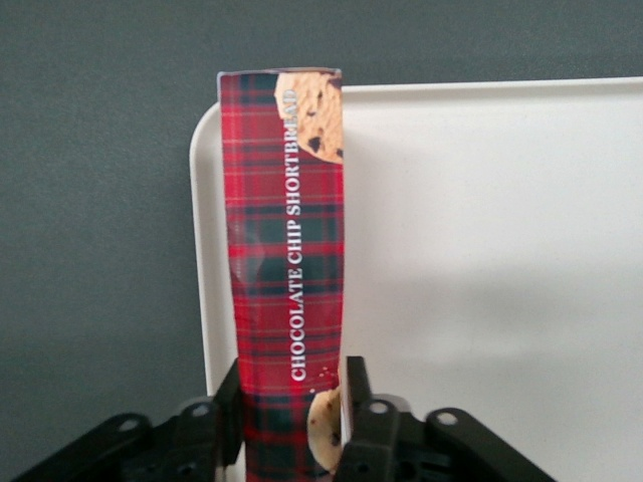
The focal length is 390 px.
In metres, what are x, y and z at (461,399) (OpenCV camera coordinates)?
(0.076, 0.085, 0.215)

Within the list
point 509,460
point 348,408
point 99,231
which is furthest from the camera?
point 99,231

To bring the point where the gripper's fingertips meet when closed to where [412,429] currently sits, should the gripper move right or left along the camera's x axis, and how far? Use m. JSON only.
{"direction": "right", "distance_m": 0.037}

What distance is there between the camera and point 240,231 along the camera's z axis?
12.0 centimetres

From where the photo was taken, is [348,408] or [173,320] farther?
[173,320]

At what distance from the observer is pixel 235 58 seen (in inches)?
7.77

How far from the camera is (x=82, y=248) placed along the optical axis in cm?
19.7

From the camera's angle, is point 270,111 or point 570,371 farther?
point 570,371

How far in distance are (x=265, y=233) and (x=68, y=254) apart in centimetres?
13.5

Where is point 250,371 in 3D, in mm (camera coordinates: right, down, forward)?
(-24, 41, 127)

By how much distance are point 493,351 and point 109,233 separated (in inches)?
8.40

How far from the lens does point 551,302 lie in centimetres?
21.3

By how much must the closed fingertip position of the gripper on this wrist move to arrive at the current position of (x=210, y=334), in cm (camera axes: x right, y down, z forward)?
(-4.7, -0.6, 3.8)

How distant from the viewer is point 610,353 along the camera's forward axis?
0.22 metres

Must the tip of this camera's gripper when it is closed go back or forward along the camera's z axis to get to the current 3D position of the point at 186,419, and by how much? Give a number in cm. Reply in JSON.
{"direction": "back", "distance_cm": 5.2}

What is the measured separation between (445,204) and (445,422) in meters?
0.13

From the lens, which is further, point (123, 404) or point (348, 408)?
point (123, 404)

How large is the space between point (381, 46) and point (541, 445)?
23.6 cm

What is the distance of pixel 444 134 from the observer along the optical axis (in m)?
0.20

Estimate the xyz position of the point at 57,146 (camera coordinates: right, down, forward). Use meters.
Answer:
(-0.133, -0.050, 0.193)

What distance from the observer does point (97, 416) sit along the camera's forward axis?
0.21 m

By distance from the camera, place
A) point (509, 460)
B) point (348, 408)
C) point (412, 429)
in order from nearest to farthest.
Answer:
point (509, 460) → point (412, 429) → point (348, 408)

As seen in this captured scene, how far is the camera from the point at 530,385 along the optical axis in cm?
21.6

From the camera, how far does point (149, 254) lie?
20.0 cm

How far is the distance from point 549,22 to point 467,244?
0.410ft

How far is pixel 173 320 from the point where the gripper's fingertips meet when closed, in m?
0.08

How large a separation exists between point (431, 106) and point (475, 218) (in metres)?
0.06
